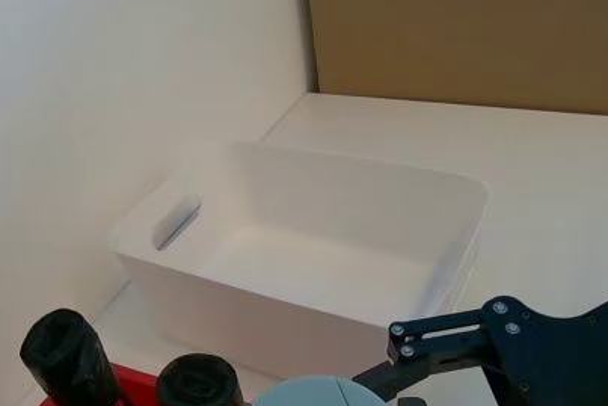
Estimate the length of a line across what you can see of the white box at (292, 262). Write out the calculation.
True size ~ 21.8 cm
Opposite edges: (274, 373), (310, 153)
Size in the image = sqrt((310 - 274)**2 + (373 - 153)**2) = 223 px
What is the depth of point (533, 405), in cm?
20.3
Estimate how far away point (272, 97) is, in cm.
90.1
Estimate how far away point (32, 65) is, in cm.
50.1
